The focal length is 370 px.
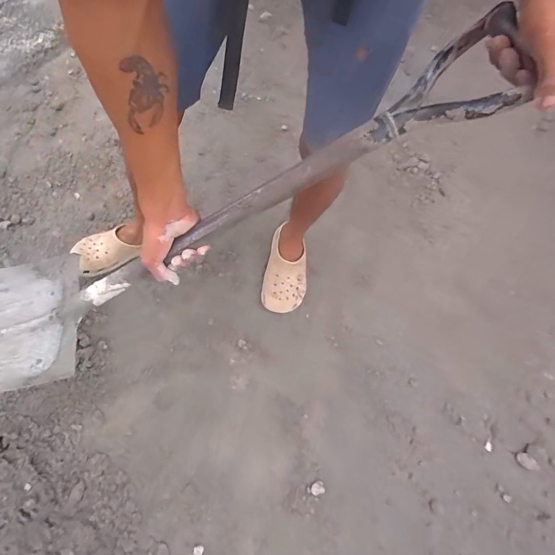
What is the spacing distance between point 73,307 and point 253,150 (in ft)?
2.801

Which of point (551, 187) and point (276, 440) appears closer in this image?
point (276, 440)

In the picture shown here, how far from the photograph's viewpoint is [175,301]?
103.5 cm

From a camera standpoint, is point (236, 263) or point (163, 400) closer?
point (163, 400)

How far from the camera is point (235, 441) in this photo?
934 mm

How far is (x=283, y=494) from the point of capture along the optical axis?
0.910 meters

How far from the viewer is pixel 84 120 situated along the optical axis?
1235 millimetres

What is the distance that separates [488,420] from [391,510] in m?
0.343

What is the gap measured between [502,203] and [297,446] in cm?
109.3

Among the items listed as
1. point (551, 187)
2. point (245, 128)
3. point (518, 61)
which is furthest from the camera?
point (551, 187)

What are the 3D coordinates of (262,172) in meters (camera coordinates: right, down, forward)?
(-0.060, -0.370, 1.250)

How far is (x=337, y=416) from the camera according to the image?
994 millimetres

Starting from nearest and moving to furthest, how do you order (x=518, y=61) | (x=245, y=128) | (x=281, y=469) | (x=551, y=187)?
(x=518, y=61)
(x=281, y=469)
(x=245, y=128)
(x=551, y=187)

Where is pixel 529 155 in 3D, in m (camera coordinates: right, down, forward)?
(0.901, -0.459, 1.442)

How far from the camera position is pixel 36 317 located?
0.629 m

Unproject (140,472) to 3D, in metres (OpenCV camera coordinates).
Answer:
(-0.332, 0.455, 0.886)

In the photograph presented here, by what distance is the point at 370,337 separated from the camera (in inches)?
42.85

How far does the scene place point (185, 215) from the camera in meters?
0.482

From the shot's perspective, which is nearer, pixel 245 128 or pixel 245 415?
pixel 245 415

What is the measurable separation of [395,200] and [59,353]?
110.7 centimetres

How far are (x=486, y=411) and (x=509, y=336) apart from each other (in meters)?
0.233

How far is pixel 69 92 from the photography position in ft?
4.186

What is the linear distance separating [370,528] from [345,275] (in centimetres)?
60.9
